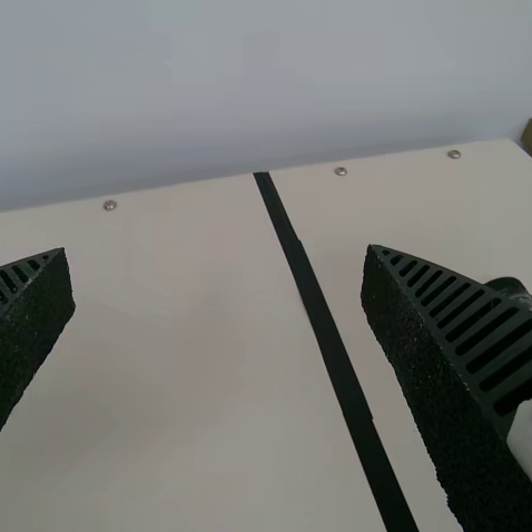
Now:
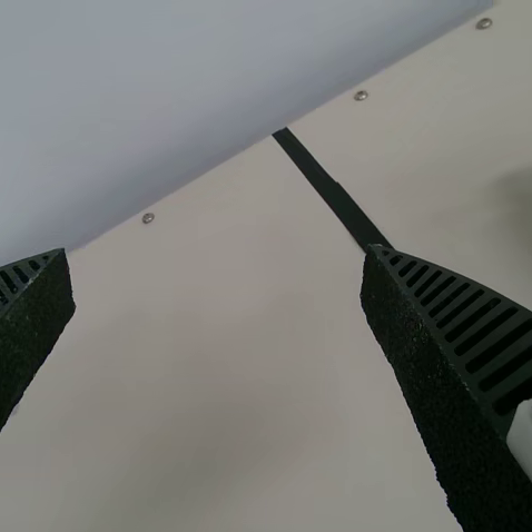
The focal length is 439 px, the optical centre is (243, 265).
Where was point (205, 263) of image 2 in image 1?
[155, 268]
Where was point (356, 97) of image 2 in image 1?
[336, 171]
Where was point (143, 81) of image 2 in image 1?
[154, 78]
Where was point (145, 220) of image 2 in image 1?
[106, 207]
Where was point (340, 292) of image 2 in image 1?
[274, 338]
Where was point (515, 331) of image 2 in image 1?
on the gripper
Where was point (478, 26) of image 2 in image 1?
[449, 154]
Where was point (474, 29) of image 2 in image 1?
[446, 155]
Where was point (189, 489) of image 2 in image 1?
[75, 484]
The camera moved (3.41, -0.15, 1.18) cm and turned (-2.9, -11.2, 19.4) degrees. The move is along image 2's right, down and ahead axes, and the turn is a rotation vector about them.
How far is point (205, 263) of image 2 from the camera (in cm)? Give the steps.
Same point in image 1: (155, 268)
Lens distortion: small
Without the rotation = (155, 268) rotated by (2.9, 11.2, -19.4) degrees = (243, 261)
Disparity in x = 243 - 205 = 38 px
Pixels from centre = 243 - 243 = 0 px
Depth = (focal length * move right - pixels from centre * move ahead) / disparity = (439 * 3.41 - 0 * 1.18) / 38 = (1496.99 - 0) / 38 = 1496.99 / 38 = 39.4 cm
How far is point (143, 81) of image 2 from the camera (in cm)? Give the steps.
Same point in image 1: (154, 78)
Lens distortion: small
Without the rotation = (154, 78) rotated by (2.9, 11.2, -19.4) degrees = (179, 84)
Disparity in x = 179 - 143 = 36 px
Pixels from centre = 179 - 243 = -64 px
Depth = (focal length * move right - pixels from centre * move ahead) / disparity = (439 * 3.41 - (-64) * 1.18) / 36 = (1496.99 - (-75.52)) / 36 = 1572.51 / 36 = 43.7 cm
